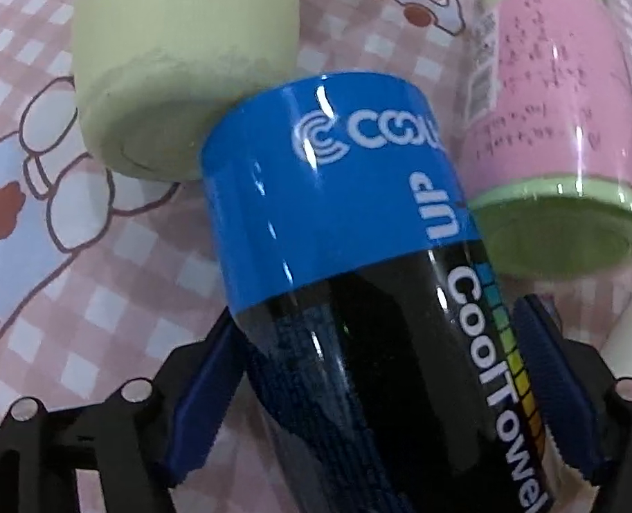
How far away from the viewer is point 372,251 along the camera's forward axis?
0.08m

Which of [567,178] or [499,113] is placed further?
[499,113]

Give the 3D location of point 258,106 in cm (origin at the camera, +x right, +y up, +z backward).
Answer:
(-1.3, 3.2, -8.7)

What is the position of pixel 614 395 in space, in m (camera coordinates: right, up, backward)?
(0.057, -0.030, -0.066)

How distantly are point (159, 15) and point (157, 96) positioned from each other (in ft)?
0.06

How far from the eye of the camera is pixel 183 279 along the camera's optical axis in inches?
5.29

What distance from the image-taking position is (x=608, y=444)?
0.06 m

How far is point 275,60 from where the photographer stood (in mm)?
96

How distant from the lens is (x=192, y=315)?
13.2cm

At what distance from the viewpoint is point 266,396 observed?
0.09 m

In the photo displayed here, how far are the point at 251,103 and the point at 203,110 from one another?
0.01 meters

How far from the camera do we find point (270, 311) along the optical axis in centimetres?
8.7

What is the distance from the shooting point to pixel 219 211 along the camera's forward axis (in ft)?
0.32

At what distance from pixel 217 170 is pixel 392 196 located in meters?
0.04

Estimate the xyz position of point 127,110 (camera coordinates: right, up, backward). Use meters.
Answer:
(-0.044, 0.031, -0.087)

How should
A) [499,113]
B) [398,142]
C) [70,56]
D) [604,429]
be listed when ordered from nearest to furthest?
[604,429]
[398,142]
[499,113]
[70,56]

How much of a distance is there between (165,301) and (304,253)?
0.07 meters

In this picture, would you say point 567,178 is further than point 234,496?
No

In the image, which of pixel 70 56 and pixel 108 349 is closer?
pixel 108 349

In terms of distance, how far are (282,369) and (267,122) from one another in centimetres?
5.2

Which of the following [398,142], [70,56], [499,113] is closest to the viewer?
[398,142]

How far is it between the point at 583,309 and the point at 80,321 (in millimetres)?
191

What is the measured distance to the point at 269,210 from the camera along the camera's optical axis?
0.282 ft
